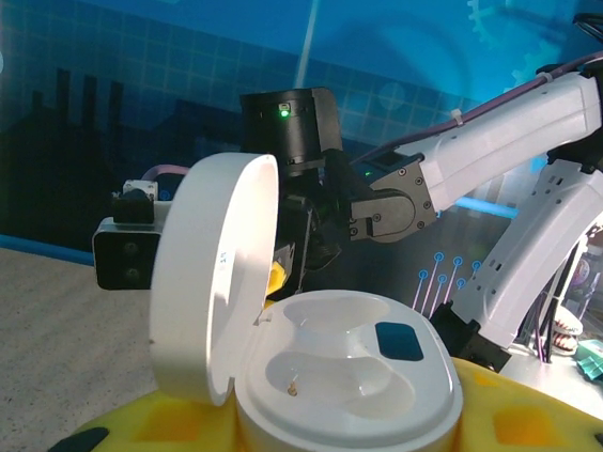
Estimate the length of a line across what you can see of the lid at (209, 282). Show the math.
True size ≈ 3.9 cm
Endpoints: (189, 396), (232, 153)
Apparent size = √((232 - 189)² + (396 - 153)²) = 247 px
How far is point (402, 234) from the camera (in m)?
0.33
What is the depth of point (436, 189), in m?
0.34
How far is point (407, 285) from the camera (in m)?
0.77
